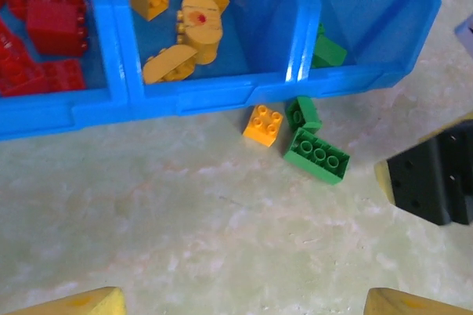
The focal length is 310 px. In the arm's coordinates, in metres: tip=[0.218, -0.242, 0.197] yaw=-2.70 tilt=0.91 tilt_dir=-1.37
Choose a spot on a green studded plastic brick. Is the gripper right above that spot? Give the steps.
Green studded plastic brick: at (309, 153)
Going straight down, the gripper lands at: (181, 296)
Error right in the picture ≈ 0.117 m
Error up in the picture ≈ 0.143 m
Picture right, in the arm's axes = (cos(yaw), sin(yaw)) = (cos(-2.70), sin(-2.70)) = (-0.904, -0.427)
Picture up, in the arm's axes = (-sin(yaw), cos(yaw)) = (0.427, -0.904)
Move = error right · picture right + error up · picture up = 0.117 · (-0.904, -0.427) + 0.143 · (0.427, -0.904) = (-0.045, -0.179) m
Target = tip + move = (0.218, -0.242) + (-0.045, -0.179) = (0.173, -0.421) m
Length of the move = √((-0.045)² + (-0.179)²) = 0.185 m
Lined up (within 0.02 m)? 0.185 ≥ 0.02, so no
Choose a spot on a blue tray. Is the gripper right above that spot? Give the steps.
Blue tray: at (261, 66)
Going straight down, the gripper lands at: (181, 296)
Error right in the picture ≈ 0.059 m
Error up in the picture ≈ 0.228 m
Picture right, in the arm's axes = (cos(yaw), sin(yaw)) = (cos(-2.70), sin(-2.70)) = (-0.904, -0.427)
Picture up, in the arm's axes = (-sin(yaw), cos(yaw)) = (0.427, -0.904)
Move = error right · picture right + error up · picture up = 0.059 · (-0.904, -0.427) + 0.228 · (0.427, -0.904) = (0.044, -0.231) m
Target = tip + move = (0.218, -0.242) + (0.044, -0.231) = (0.262, -0.473) m
Length of the move = √(0.044² + (-0.231)²) = 0.235 m
Lined up (within 0.02 m)? 0.235 ≥ 0.02, so no
